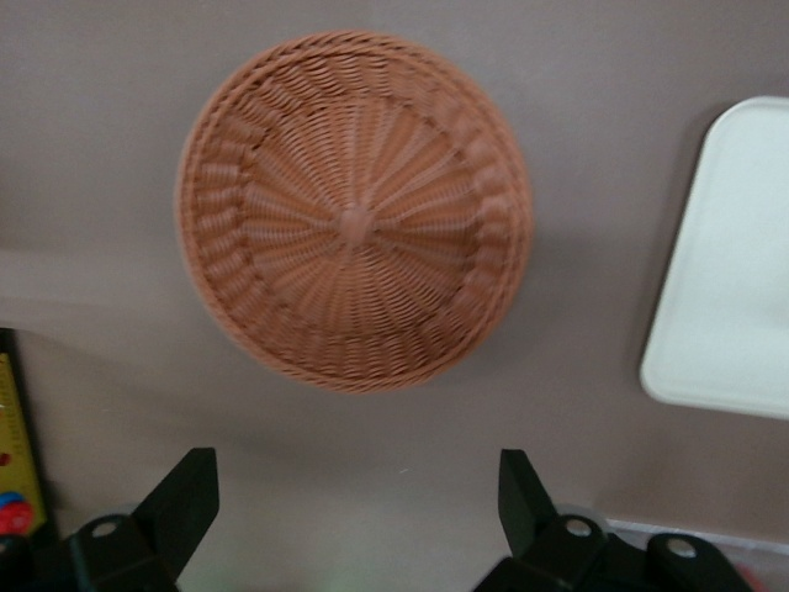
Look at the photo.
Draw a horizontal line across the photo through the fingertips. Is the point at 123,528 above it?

No.

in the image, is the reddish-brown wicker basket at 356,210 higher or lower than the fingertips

In the image, the reddish-brown wicker basket at 356,210 appears higher than the fingertips.

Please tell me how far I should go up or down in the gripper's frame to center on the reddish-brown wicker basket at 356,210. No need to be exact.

Should be 0.09 metres up.

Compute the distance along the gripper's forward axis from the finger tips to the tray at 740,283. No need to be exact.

Still 0.26 metres.

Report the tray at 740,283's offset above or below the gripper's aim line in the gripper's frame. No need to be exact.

Move 0.03 metres up.

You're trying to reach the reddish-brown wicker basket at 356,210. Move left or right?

Left, I think.

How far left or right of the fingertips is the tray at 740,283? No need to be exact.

Estimate: 0.31 metres right.

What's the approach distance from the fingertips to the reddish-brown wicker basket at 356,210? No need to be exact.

About 0.28 metres, forward only.

